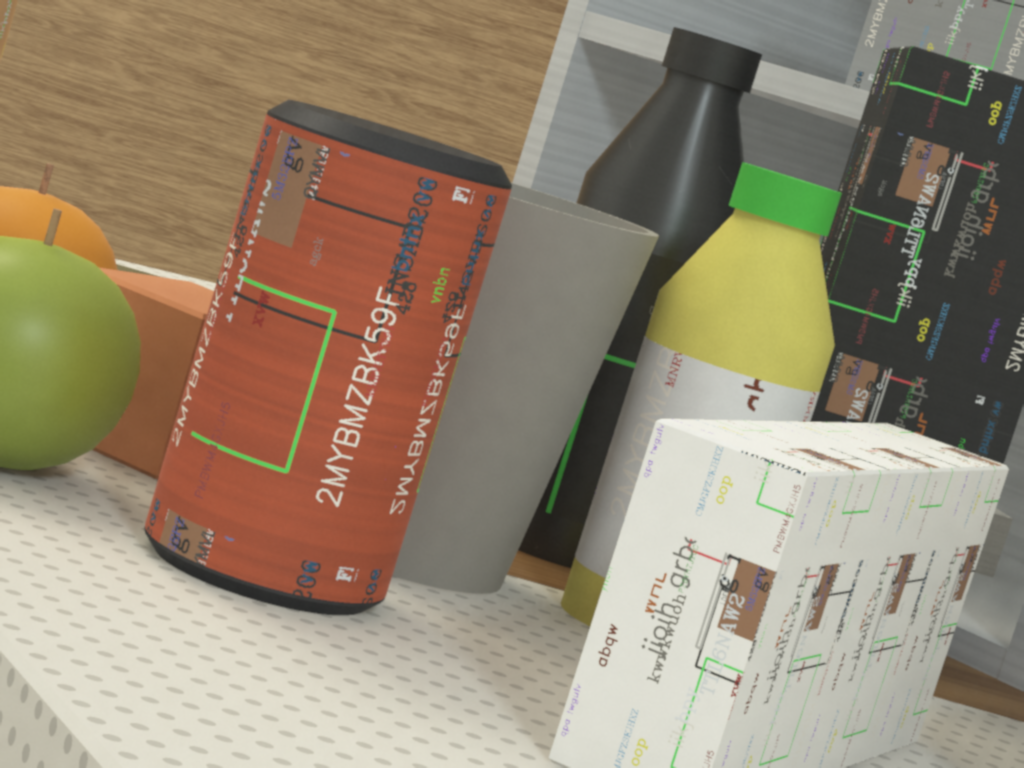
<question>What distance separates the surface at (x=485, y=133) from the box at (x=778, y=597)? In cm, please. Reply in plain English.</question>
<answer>The 3D distance between the surface at (x=485, y=133) and the box at (x=778, y=597) comes to 374.8cm.</answer>
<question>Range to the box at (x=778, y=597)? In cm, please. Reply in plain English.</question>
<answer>Looking through the camera, the box at (x=778, y=597) is about 58.2cm away.</answer>
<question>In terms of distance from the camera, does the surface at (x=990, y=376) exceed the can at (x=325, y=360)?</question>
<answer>yes</answer>
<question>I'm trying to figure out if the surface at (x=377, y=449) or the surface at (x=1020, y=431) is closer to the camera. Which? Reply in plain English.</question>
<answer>Of the two, the surface at (x=377, y=449) and the surface at (x=1020, y=431), the one nearest the camera is the surface at (x=377, y=449).</answer>
